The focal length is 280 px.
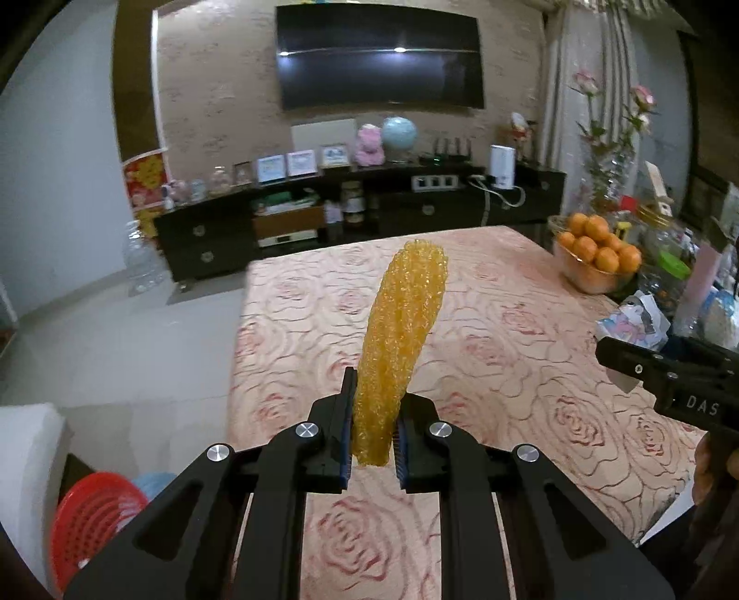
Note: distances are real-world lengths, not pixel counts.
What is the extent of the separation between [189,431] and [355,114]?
171.3cm

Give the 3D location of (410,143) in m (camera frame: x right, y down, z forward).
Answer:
(0.208, -0.831, 1.276)

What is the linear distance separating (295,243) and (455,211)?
0.820m

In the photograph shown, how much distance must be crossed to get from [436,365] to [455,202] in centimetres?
121.5

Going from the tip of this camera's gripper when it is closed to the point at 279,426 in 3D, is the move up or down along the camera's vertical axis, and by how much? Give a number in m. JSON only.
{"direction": "down", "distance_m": 0.089}

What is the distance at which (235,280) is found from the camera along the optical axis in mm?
1336

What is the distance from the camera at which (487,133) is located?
159.3cm

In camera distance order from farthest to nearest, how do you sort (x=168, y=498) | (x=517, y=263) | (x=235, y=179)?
(x=235, y=179), (x=517, y=263), (x=168, y=498)

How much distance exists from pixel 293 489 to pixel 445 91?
187.9cm

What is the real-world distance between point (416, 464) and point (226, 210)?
135.8 cm

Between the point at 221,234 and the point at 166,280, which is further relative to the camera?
the point at 166,280

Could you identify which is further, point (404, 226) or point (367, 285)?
point (404, 226)

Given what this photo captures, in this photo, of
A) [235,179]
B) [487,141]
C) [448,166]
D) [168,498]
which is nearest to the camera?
[168,498]

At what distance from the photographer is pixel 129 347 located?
37.78 inches

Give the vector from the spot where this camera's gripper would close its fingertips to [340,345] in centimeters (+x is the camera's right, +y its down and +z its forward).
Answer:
(-3.8, 1.5, 23.7)

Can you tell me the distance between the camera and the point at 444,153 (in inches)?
54.25

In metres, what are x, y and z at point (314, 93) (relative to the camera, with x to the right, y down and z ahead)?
(-0.291, -1.121, 1.171)

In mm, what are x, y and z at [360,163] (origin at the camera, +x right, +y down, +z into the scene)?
(-42, -685, 1238)

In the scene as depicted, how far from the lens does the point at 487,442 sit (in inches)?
9.47

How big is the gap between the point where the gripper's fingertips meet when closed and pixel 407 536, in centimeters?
16.1

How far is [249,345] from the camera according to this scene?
0.374 metres

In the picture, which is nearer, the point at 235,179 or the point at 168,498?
the point at 168,498

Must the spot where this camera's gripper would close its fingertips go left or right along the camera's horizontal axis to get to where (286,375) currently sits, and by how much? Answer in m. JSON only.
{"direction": "left", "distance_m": 0.101}

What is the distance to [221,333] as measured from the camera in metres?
1.020

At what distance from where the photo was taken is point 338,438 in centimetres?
7.9

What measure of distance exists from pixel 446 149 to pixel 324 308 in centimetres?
137.6

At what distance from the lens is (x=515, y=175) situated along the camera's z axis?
1.438 metres
